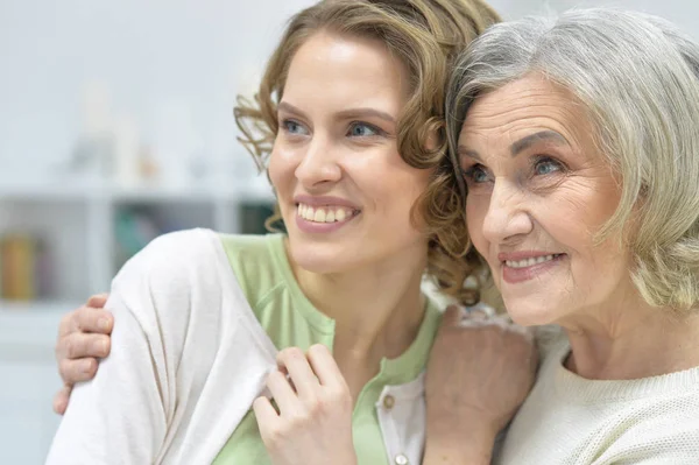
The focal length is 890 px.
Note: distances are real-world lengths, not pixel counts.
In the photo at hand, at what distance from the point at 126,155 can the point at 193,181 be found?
0.34m

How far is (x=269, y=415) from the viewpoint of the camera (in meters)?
1.45

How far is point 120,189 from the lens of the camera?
402cm

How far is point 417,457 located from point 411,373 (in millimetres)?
170

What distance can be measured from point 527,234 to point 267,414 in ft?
1.68

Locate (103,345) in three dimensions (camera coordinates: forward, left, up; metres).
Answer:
(1.46, 0.41, -0.19)

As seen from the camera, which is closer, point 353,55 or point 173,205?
point 353,55

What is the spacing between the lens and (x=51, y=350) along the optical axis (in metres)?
3.98

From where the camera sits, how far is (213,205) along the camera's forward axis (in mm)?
4254

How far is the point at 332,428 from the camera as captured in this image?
4.71 feet

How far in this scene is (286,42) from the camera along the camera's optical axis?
5.49ft

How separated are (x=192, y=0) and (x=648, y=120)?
3.45 metres

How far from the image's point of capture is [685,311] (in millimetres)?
1428

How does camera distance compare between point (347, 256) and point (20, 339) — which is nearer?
point (347, 256)

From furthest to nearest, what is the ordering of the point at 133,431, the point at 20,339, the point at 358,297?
1. the point at 20,339
2. the point at 358,297
3. the point at 133,431

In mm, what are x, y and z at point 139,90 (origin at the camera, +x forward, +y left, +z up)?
(4438, 1053, 712)

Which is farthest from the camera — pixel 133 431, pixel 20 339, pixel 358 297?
pixel 20 339

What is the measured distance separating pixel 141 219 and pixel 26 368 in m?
0.85

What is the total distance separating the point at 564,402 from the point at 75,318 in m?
0.88

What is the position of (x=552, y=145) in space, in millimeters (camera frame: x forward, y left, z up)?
(1368, -314, 135)

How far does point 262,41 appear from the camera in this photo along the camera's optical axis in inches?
172

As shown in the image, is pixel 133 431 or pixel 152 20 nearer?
pixel 133 431

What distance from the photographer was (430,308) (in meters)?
1.85
